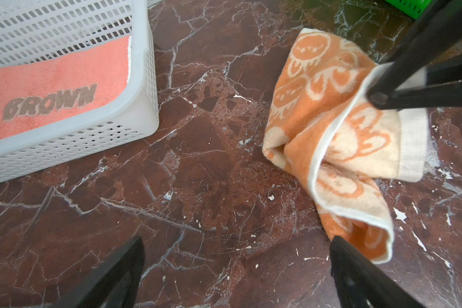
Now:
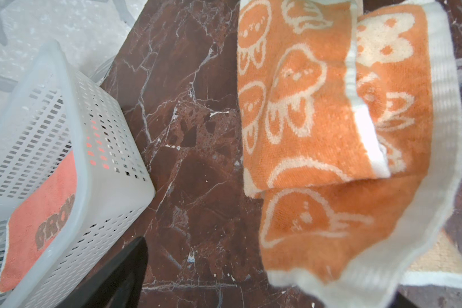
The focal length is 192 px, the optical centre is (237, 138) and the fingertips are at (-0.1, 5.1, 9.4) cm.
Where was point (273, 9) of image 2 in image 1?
[332, 42]
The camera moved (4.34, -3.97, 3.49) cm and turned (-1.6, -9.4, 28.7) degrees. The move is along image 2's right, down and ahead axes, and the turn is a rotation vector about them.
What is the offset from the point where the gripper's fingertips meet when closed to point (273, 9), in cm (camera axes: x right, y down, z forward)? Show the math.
In image 1: (332, 42)
Lens distortion: small, but non-square pixels can throw off triangulation
Depth by eye ≈ 17.4 cm
Right of the camera ≈ 3.3 cm
Down from the camera ≈ -11.0 cm
From the fingertips = (right, down, depth) - fingertips = (3.3, -11.0, 17.4) - (-0.1, 5.1, 9.4) = (3.4, -16.1, 8.0) cm
Between the fingers? no
